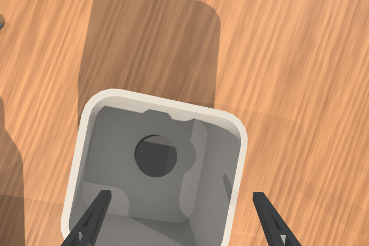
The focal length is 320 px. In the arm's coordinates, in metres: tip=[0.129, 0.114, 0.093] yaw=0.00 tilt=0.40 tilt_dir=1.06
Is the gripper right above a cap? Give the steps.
Cap: pixel (155, 156)
Spot straight below the gripper: (152, 161)
Error right in the image ≈ 0.003 m
Error up in the image ≈ 0.004 m
Image right, in the arm's axes = (cos(yaw), sin(yaw)) = (cos(0.00), sin(0.00)) = (1.000, 0.000)
Image up, in the arm's axes = (-sin(yaw), cos(yaw)) = (0.000, 1.000)
Move = error right × image right + error up × image up = 0.003 × (1.000, 0.000) + 0.004 × (0.000, 1.000) = (0.003, 0.004) m
New position = tip + move = (0.129, 0.114) + (0.003, 0.004) = (0.132, 0.118) m
Distance to move = √(0.003² + 0.004²) = 0.005 m
Lined up (within 0.02 m)? 0.005 < 0.02, so yes
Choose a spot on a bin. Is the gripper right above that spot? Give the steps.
Bin: pixel (168, 201)
Spot straight below the gripper: (152, 161)
Error right in the image ≈ 0.017 m
Error up in the image ≈ -0.040 m
Image right, in the arm's axes = (cos(yaw), sin(yaw)) = (cos(0.00), sin(0.00)) = (1.000, 0.000)
Image up, in the arm's axes = (-sin(yaw), cos(yaw)) = (0.000, 1.000)
Move = error right × image right + error up × image up = 0.017 × (1.000, 0.000) + (-0.040) × (0.000, 1.000) = (0.017, -0.040) m
New position = tip + move = (0.129, 0.114) + (0.017, -0.040) = (0.146, 0.074) m
Distance to move = √(0.017² + (-0.040)²) = 0.043 m
Lined up (within 0.02 m)? 0.043 ≥ 0.02, so no
